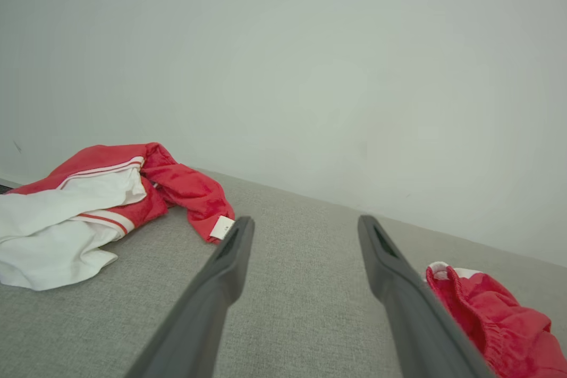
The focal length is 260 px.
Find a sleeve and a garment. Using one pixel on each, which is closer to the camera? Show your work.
Sleeve: at (189, 190), depth ≈ 29.1 cm
Garment: at (37, 229), depth ≈ 20.8 cm
Depths: 20.8 < 29.1
Answer: garment
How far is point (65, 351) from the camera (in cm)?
16.0
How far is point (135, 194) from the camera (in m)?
0.261
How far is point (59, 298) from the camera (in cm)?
18.8
